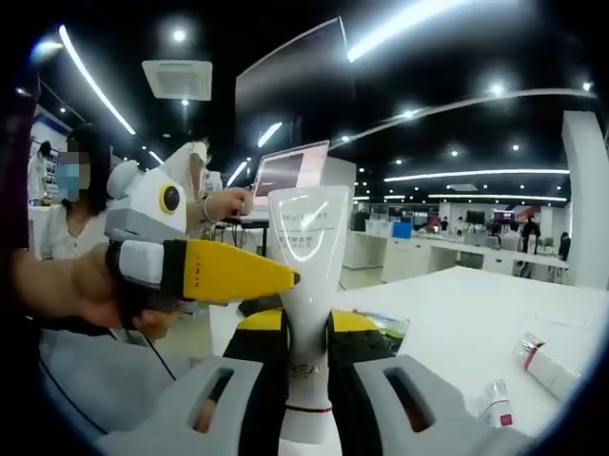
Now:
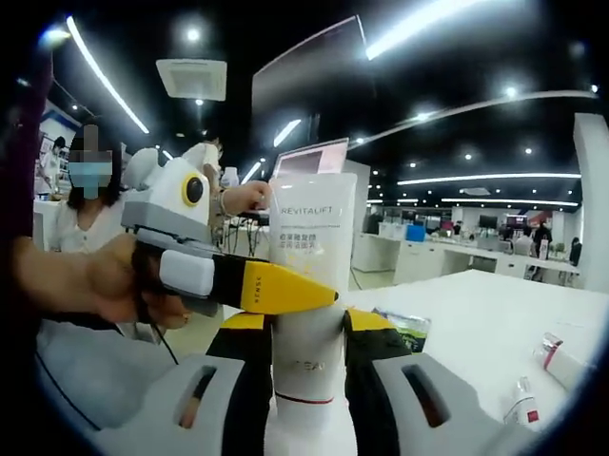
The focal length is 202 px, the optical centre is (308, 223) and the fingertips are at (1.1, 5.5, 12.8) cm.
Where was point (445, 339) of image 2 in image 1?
[425, 340]
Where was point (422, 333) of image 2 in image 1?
[401, 334]
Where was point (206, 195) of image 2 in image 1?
[183, 203]
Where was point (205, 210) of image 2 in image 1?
[182, 218]
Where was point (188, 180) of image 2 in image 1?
[165, 190]
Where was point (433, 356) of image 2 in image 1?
[415, 358]
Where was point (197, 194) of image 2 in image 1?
[174, 202]
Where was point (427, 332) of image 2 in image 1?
[405, 333]
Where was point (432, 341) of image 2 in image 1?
[410, 342]
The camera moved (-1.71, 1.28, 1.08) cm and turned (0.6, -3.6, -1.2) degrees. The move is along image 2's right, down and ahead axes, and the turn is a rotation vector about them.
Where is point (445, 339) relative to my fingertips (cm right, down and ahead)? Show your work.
Same point in image 1: (425, 340)
Lens distortion: too large to triangulate
Estimated depth ≈ 22.5 cm
Right of the camera ≈ 21.9 cm
Down from the camera ≈ 18.5 cm
From the fingertips = (right, down, depth) - fingertips = (21.9, 18.5, 22.5) - (1.1, 5.5, 12.8) = (20.8, 13.0, 9.7) cm
Between the fingers? no
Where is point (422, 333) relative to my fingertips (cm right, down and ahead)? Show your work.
Same point in image 1: (401, 334)
Lens distortion: too large to triangulate
Estimated depth ≈ 24.9 cm
Right of the camera ≈ 18.4 cm
Down from the camera ≈ 17.7 cm
From the fingertips = (right, down, depth) - fingertips = (18.4, 17.7, 24.9) - (1.1, 5.5, 12.8) = (17.3, 12.2, 12.1) cm
Between the fingers? no
